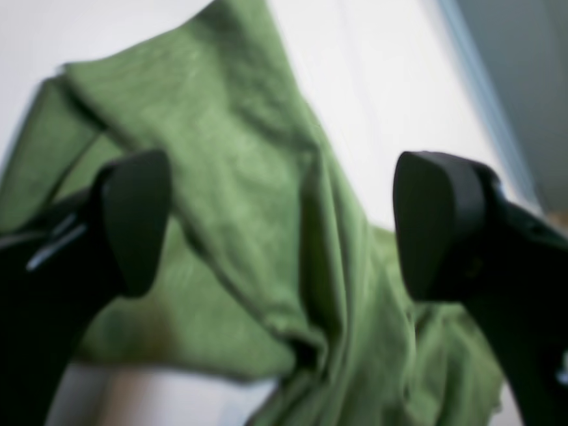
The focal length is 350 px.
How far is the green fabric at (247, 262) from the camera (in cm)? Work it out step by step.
True size ≈ 19.1 cm
Endpoints: (94, 361), (353, 195)
Size in pixels = √((353 − 94)² + (361 − 195)²) = 308 px
Depth = focal length × true size ÷ size in pixels = 350 × 19.1 ÷ 308 = 21.7 cm
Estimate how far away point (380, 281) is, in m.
0.28
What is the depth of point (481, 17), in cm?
56.0
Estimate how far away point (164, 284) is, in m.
0.18
